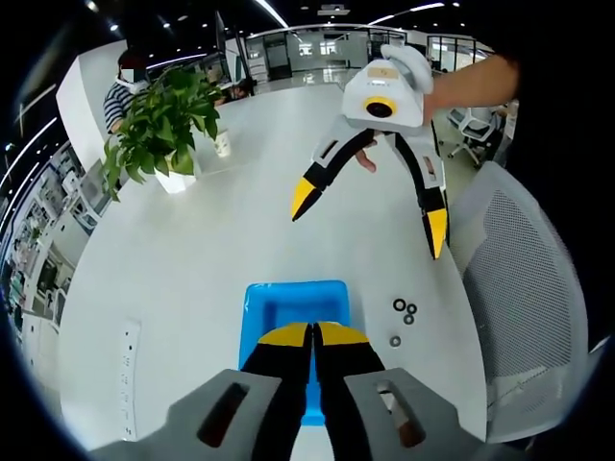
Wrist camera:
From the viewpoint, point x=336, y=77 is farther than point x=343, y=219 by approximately 372 cm.
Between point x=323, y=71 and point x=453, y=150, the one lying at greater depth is point x=323, y=71.
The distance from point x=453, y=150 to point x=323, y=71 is 464 cm.
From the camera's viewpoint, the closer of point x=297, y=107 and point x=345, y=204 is point x=345, y=204.
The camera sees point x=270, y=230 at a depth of 36 cm.
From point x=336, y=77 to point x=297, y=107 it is 467 cm.
